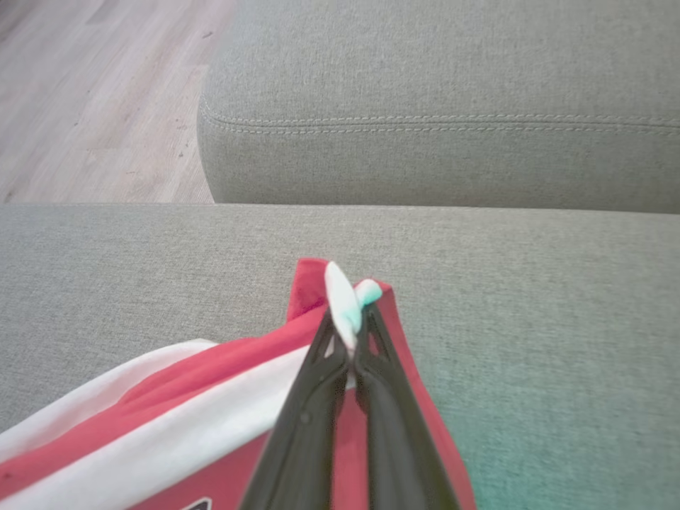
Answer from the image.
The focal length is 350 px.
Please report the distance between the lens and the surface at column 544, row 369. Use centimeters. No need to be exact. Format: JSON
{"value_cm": 13}
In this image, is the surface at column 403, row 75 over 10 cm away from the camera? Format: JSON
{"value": true}
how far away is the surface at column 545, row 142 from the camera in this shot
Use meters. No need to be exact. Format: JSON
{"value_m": 0.26}
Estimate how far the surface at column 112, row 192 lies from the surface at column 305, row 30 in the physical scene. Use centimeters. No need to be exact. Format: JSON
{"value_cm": 70}
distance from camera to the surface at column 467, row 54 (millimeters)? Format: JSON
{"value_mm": 267}
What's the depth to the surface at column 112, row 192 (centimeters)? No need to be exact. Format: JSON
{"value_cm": 82}
